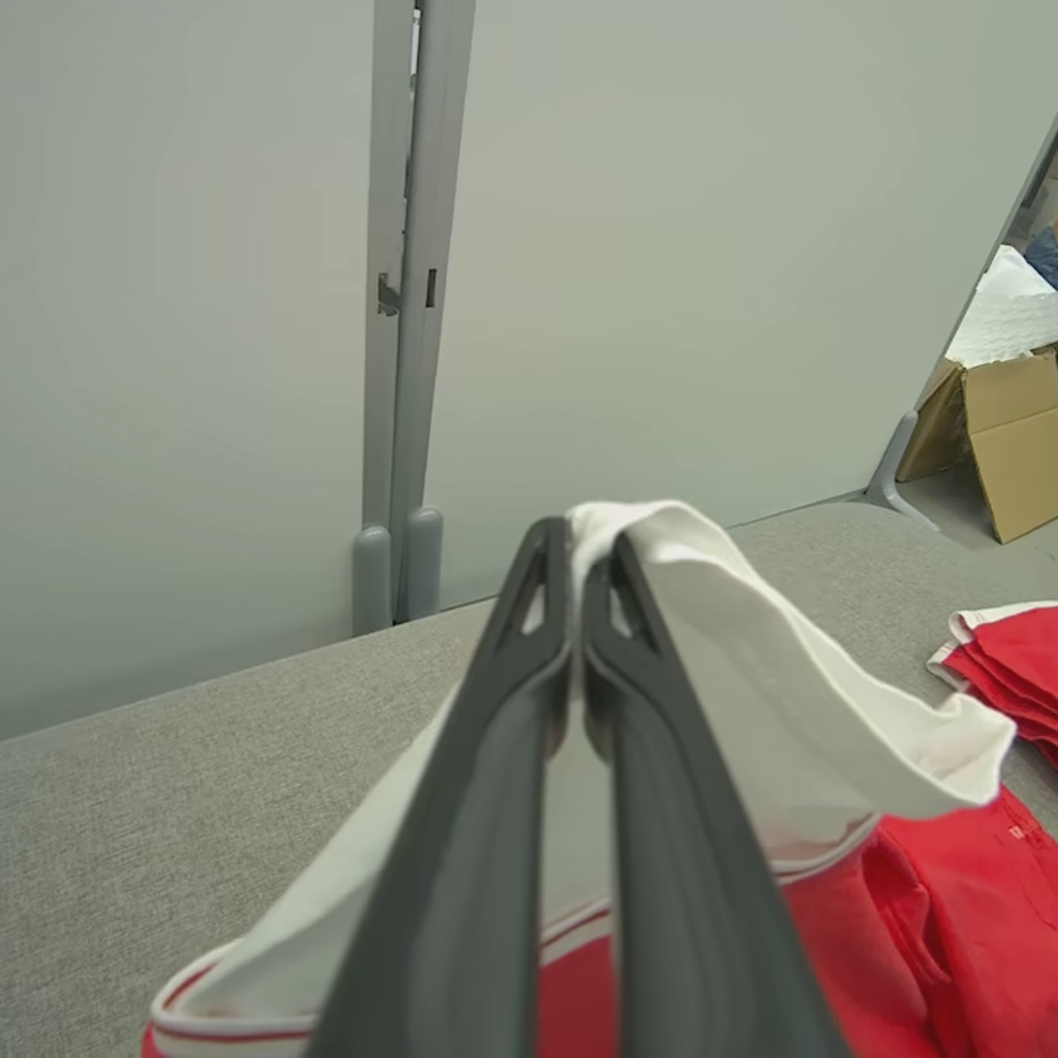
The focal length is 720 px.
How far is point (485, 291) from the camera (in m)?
0.549
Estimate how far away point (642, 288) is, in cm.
63.3
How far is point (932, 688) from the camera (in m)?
0.412
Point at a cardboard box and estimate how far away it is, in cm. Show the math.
Location: (988, 406)
Edge pixels: (968, 369), (999, 541)
Apparent span = sqrt((999 - 968)^2 + (541 - 369)^2) = 175 px
Real span: about 27.8 cm
Distance from the camera = focal length * real span / apparent span = 720 * 27.8 / 175 = 114.4 cm
